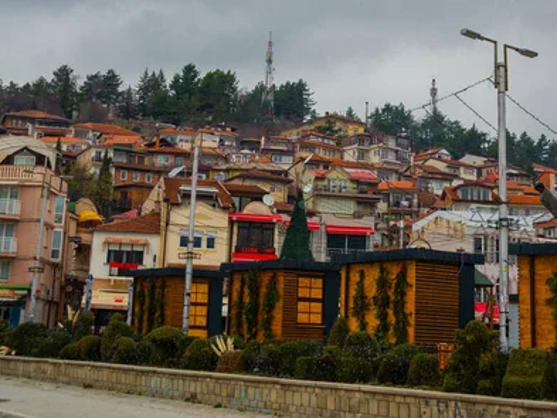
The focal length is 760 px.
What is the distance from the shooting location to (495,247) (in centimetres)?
5739

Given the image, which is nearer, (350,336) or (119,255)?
(350,336)

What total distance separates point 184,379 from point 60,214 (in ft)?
149

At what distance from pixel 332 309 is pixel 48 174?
35.8 m

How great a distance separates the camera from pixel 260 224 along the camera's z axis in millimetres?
57751

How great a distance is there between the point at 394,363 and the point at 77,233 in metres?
56.0

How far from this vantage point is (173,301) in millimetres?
30941

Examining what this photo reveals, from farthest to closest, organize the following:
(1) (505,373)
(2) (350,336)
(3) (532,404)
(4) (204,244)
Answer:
(4) (204,244) → (2) (350,336) → (1) (505,373) → (3) (532,404)

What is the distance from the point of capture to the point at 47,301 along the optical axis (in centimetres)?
5836

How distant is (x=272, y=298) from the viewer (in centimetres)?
2616

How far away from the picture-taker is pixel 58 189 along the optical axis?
6089cm

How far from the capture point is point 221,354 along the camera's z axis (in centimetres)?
1875

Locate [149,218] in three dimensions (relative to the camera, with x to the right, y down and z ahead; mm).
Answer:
(-10201, 786, 60228)

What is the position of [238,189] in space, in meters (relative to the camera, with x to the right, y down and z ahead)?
(-3.42, -1.71, 65.69)

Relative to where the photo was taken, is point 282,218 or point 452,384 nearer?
point 452,384

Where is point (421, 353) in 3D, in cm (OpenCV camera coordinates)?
(279, 282, 1486)

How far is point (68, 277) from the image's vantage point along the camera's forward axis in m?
62.3

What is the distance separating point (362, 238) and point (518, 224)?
471 inches

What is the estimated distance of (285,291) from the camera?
85.0 feet

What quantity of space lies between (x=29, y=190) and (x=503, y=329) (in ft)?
153

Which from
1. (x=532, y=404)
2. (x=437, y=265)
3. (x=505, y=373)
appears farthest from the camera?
(x=437, y=265)

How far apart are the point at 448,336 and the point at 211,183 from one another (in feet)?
139

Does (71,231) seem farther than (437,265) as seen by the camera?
Yes
